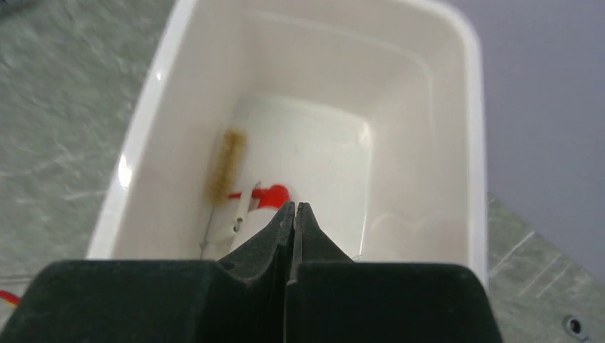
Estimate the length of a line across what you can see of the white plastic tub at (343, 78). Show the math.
True size ≈ 23.9 cm
Edges: (132, 121), (483, 142)
Size in pixels = √((483 − 132)² + (142 − 121)²) = 352 px
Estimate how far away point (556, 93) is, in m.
0.37
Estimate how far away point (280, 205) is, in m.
0.32
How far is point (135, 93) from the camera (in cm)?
37.2
